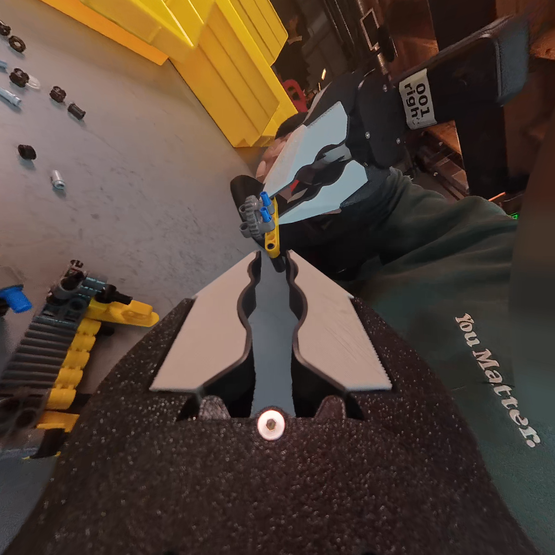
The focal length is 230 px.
Is the spot at (96, 293) more than 5 cm from where the picture was taken?
Yep
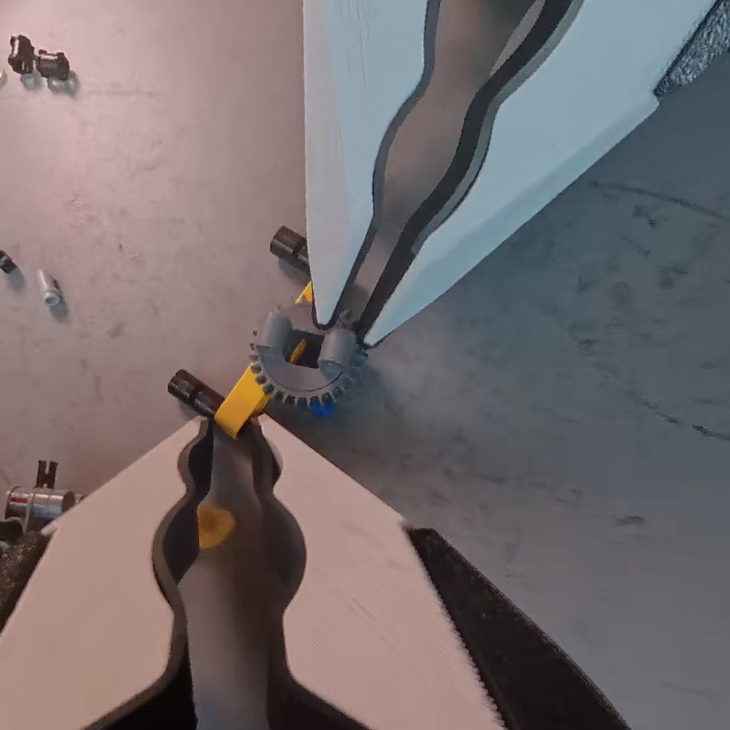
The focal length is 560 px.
Is the spot at (170, 394) more than 20 cm from where the picture was taken?
Nope
